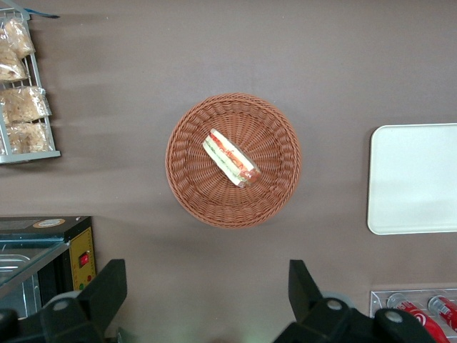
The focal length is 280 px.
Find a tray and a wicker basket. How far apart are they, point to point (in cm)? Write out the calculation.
Tray: at (414, 179), depth ~ 63.3 cm
Wicker basket: at (278, 136), depth ~ 58.5 cm
Offset across the image ~ 33.5 cm
Depth offset = 63.3 - 58.5 = 4.8 cm
Straight-line distance = sqrt(offset across the image**2 + depth offset**2) = sqrt(33.5**2 + 4.8**2) = 33.8 cm
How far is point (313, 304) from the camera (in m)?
0.106
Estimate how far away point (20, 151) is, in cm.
54.4
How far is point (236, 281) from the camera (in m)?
0.667
